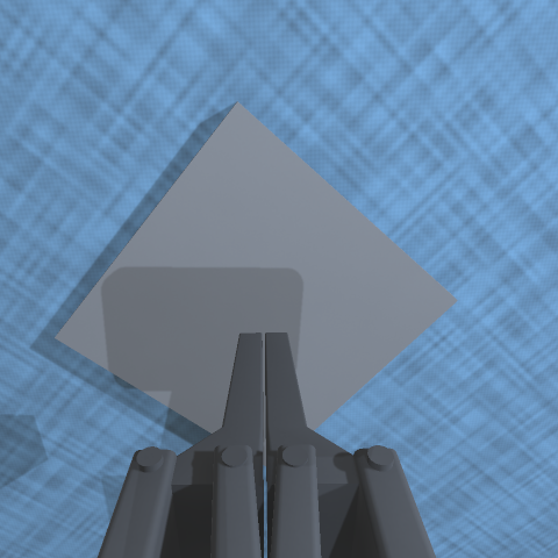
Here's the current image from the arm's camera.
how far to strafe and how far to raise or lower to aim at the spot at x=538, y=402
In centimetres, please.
Right 12.2 cm / down 5.6 cm
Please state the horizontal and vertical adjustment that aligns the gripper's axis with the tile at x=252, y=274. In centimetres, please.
Left 0.4 cm / up 1.1 cm
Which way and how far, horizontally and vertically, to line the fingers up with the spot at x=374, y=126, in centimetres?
Right 3.6 cm / up 6.0 cm
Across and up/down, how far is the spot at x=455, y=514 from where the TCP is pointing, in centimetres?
Right 9.6 cm / down 12.3 cm
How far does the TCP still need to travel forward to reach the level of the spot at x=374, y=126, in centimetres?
4.9 cm
